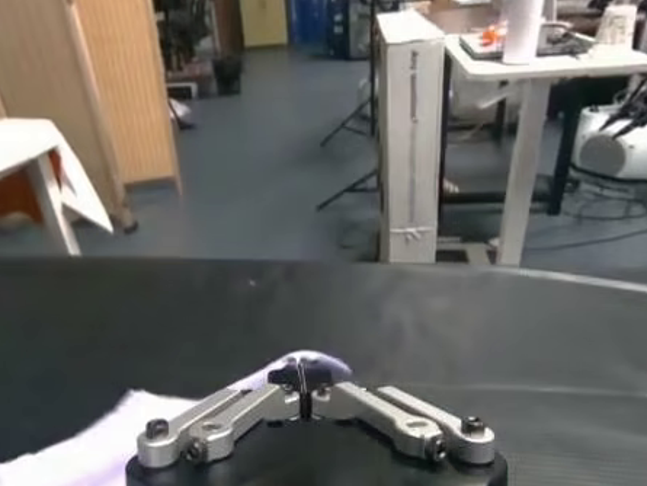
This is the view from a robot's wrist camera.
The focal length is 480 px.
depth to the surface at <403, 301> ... 0.38 meters.
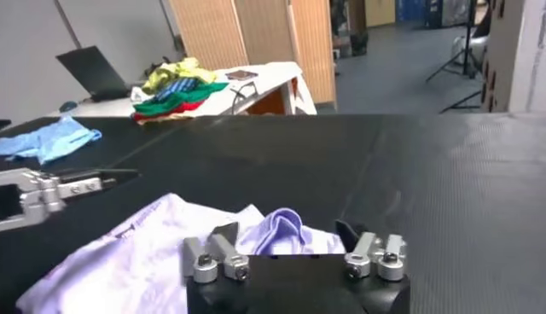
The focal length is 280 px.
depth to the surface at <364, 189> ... 0.35 meters.
